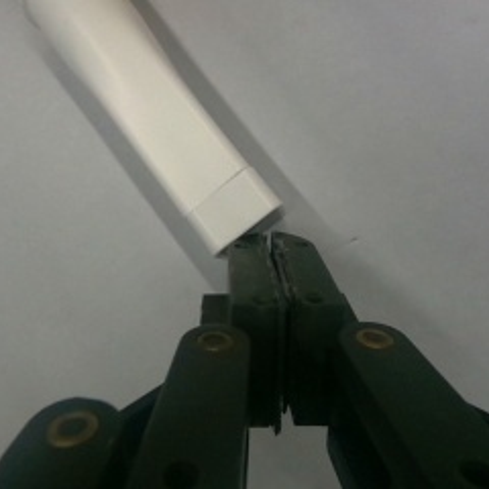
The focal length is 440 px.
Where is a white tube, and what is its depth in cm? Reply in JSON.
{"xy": [96, 33], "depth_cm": 11.5}
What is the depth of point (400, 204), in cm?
11.0
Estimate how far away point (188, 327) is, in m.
0.118
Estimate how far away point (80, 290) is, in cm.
12.6
